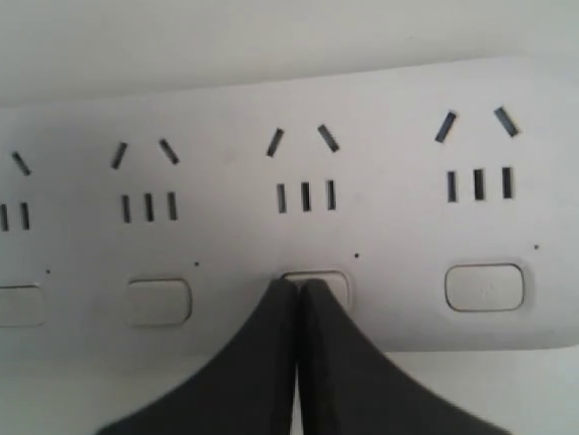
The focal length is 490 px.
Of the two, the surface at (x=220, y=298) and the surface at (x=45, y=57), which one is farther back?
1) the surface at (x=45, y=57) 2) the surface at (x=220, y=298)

1)

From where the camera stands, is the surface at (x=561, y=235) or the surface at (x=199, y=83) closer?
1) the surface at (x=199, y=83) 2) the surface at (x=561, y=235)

2)

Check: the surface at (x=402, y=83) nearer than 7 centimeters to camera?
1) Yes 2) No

2)

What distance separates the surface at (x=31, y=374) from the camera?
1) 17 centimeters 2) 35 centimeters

1)

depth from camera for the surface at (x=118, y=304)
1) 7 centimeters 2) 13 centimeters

2)

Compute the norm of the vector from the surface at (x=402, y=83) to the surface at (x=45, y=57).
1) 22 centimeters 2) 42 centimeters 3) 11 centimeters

3)

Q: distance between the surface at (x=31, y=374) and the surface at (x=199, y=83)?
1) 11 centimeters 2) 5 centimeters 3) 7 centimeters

1)

